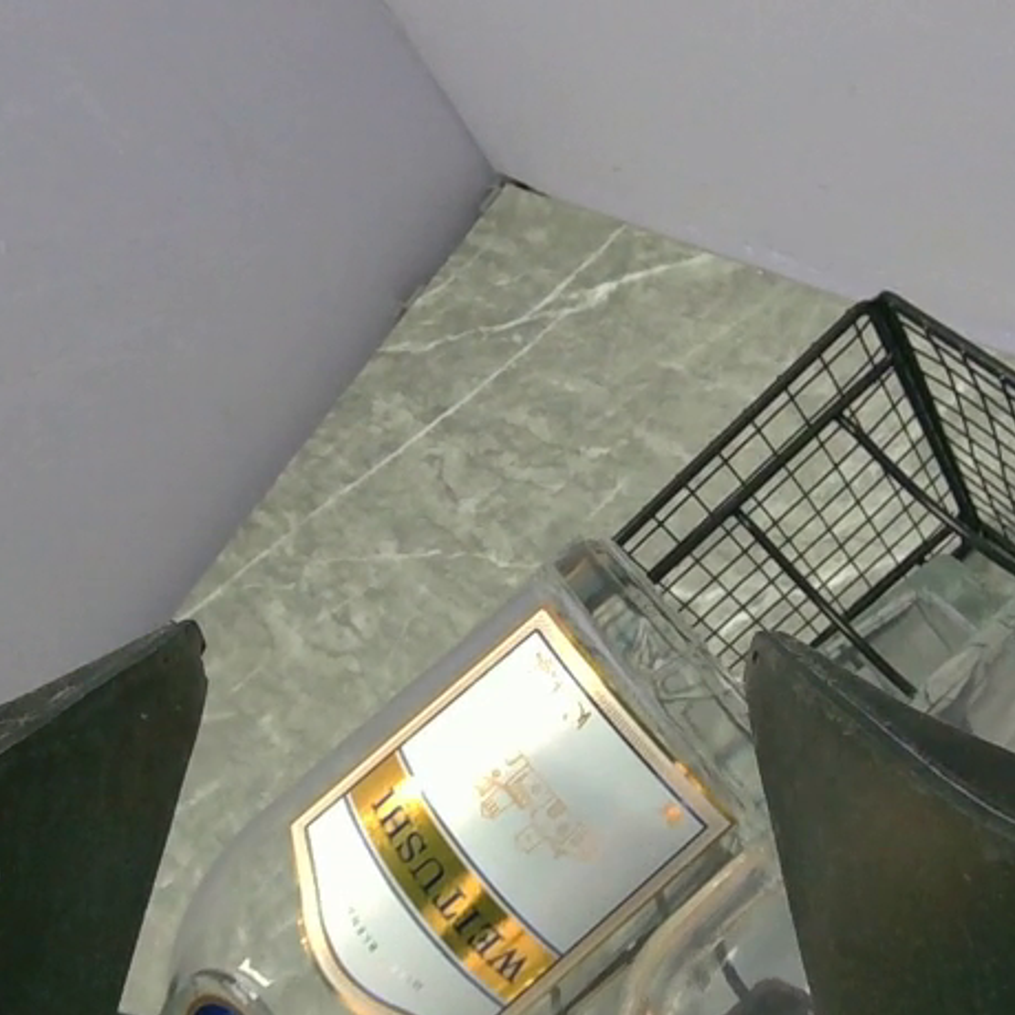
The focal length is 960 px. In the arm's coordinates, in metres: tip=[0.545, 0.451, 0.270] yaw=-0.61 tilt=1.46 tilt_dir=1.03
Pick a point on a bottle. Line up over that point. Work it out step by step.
Bottle: pixel (429, 903)
Where the gripper would land: (653, 760)
Gap right in the picture ≈ -0.050 m
Gap up in the picture ≈ -0.024 m
Picture right, in the arm's axes = (cos(yaw), sin(yaw)) = (cos(-0.61), sin(-0.61)) = (0.820, -0.573)
Picture up, in the arm's axes = (-sin(yaw), cos(yaw)) = (0.573, 0.820)
Move = gap right * picture right + gap up * picture up = -0.050 * (0.820, -0.573) + (-0.024) * (0.573, 0.820) = (-0.055, 0.009) m
Goal = tip + move = (0.545, 0.451) + (-0.055, 0.009) = (0.490, 0.460) m
Distance to move = sqrt((-0.055)^2 + 0.009^2) = 0.056 m
Lined up already (within 0.02 m)? 0.056 >= 0.02, so no
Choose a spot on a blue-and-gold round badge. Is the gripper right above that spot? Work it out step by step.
Blue-and-gold round badge: pixel (219, 1013)
Where the gripper would land: (653, 760)
Gap right in the picture ≈ -0.104 m
Gap up in the picture ≈ -0.043 m
Picture right, in the arm's axes = (cos(yaw), sin(yaw)) = (cos(-0.61), sin(-0.61)) = (0.820, -0.573)
Picture up, in the arm's axes = (-sin(yaw), cos(yaw)) = (0.573, 0.820)
Move = gap right * picture right + gap up * picture up = -0.104 * (0.820, -0.573) + (-0.043) * (0.573, 0.820) = (-0.110, 0.024) m
Goal = tip + move = (0.545, 0.451) + (-0.110, 0.024) = (0.435, 0.475) m
Distance to move = sqrt((-0.110)^2 + 0.024^2) = 0.113 m
Lined up (within 0.02 m)? 0.113 >= 0.02, so no
